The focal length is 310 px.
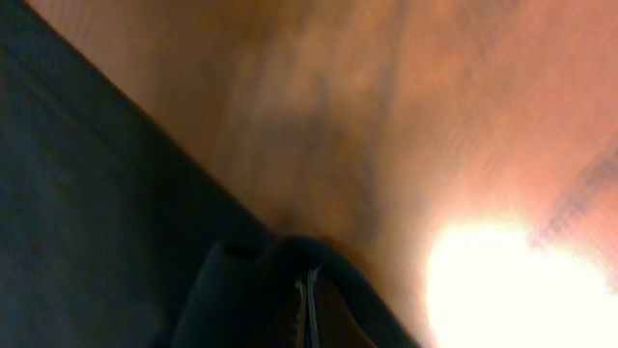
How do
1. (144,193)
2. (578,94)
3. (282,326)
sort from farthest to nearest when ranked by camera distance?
(144,193) → (578,94) → (282,326)

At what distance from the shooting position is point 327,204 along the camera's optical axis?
0.10 meters

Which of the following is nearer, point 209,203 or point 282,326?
point 282,326

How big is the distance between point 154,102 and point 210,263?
57 mm

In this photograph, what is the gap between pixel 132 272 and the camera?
11.1 centimetres

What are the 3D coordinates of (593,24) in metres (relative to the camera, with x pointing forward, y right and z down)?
(0.082, 0.076, -0.039)

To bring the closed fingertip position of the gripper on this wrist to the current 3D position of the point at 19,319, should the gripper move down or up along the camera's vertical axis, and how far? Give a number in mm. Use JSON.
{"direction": "down", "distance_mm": 22}

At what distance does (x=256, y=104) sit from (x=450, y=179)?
0.06m

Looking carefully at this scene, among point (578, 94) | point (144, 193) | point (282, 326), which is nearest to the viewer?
point (282, 326)

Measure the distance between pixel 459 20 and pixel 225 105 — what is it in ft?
0.24

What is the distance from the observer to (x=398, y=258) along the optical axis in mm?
95

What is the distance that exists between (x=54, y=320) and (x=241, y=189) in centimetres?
9.3

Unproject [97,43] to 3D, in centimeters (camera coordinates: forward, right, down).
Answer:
(10.5, -7.1, -4.4)

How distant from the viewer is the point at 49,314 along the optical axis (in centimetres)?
11.9

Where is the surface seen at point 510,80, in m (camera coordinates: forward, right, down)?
(0.086, 0.057, -0.026)

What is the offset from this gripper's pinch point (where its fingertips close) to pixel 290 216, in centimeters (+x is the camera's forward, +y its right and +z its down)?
(0.4, -0.5, -2.1)

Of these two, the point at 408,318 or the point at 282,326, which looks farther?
the point at 408,318

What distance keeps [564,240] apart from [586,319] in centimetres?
2.4

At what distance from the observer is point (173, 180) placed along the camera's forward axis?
0.10 meters

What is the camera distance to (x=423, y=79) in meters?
0.09

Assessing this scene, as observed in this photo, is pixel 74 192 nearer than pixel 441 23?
No

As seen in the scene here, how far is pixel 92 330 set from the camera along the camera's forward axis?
0.382 feet

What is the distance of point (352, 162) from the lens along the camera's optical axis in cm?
9.5

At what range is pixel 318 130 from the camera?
0.314ft

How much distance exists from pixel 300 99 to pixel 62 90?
84 millimetres

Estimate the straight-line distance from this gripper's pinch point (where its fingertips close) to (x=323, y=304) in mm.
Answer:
27

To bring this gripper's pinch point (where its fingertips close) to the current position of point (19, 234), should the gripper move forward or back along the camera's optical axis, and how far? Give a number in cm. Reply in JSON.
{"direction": "forward", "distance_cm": 2.2}
